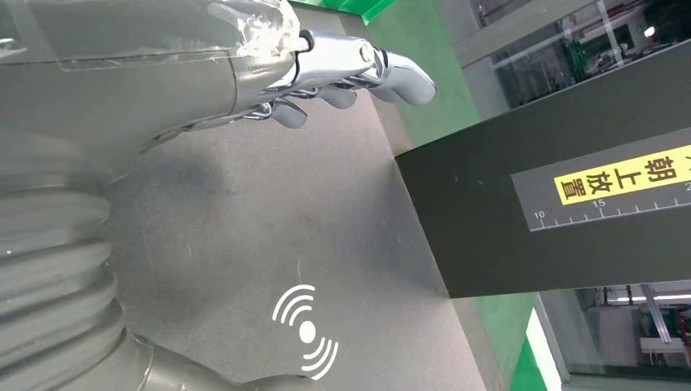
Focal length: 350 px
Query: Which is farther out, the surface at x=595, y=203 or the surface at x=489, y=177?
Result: surface at x=489, y=177
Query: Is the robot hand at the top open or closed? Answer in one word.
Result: Open
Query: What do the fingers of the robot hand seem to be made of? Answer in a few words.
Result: Shiny metal with grey tips
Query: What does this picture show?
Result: A silvery robot hand reaches over a grey surface with a white wireless symbol, beside a dark panel with a yellow label and a ruler scale, above a green floor.
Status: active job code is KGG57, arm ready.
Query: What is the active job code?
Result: It is KGG57
